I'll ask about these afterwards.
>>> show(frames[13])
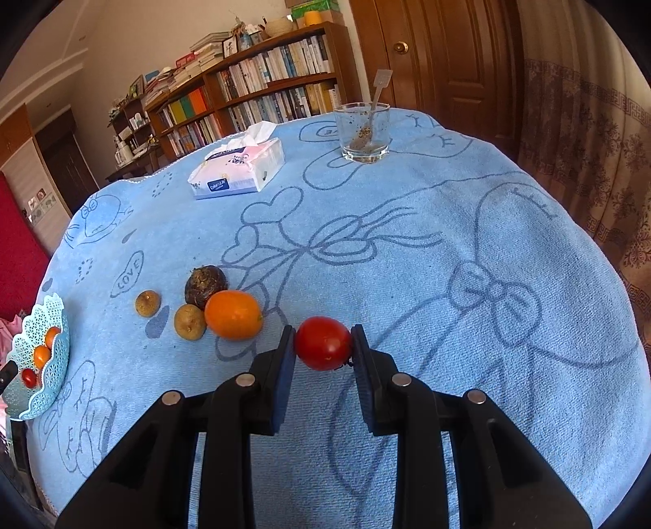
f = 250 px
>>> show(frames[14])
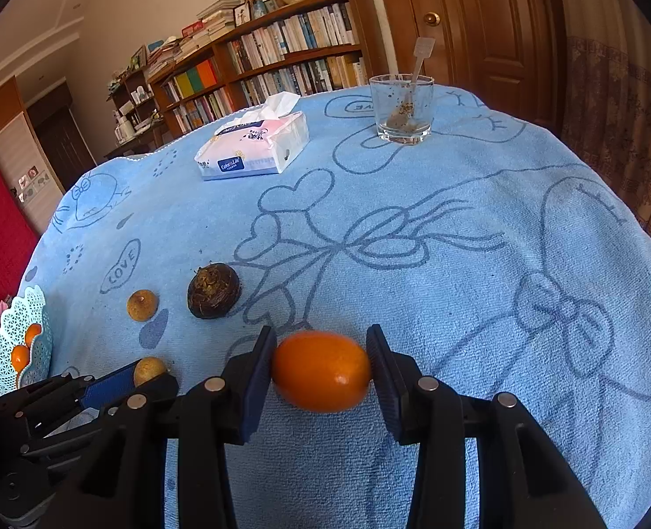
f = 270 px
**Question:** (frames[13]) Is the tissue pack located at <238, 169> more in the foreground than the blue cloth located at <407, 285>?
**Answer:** no

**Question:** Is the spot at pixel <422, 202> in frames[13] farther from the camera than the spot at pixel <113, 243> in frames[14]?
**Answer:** no

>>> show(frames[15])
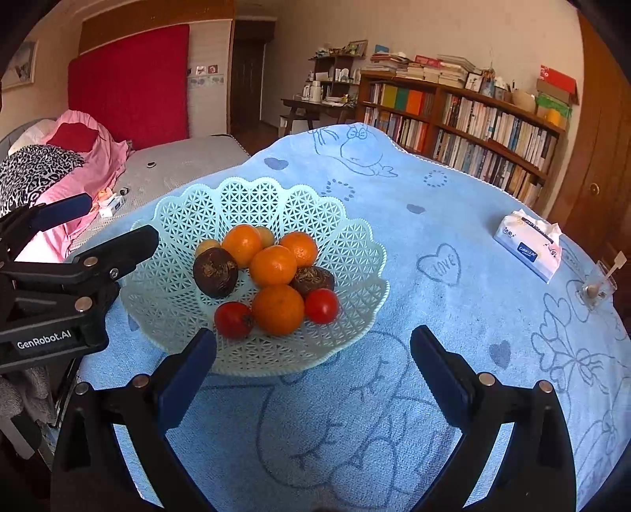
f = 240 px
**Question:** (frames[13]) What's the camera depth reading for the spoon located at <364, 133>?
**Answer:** 11.1 inches

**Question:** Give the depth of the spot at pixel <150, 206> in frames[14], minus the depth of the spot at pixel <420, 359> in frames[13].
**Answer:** 7.6 inches

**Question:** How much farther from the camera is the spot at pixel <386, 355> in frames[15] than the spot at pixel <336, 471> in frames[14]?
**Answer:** 3.1 inches

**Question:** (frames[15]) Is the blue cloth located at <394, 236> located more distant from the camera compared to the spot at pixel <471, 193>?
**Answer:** no

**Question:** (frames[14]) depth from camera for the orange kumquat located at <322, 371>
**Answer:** 3.7 inches

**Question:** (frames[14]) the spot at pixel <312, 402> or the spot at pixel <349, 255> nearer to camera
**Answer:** the spot at pixel <312, 402>

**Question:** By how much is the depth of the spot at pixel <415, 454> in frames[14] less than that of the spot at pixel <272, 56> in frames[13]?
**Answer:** 32.5 inches

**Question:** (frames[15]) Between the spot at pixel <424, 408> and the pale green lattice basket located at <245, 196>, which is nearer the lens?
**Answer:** the spot at pixel <424, 408>

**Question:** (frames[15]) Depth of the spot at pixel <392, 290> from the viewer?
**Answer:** 9.0 inches

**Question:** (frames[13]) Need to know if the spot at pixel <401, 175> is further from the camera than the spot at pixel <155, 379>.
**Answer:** yes

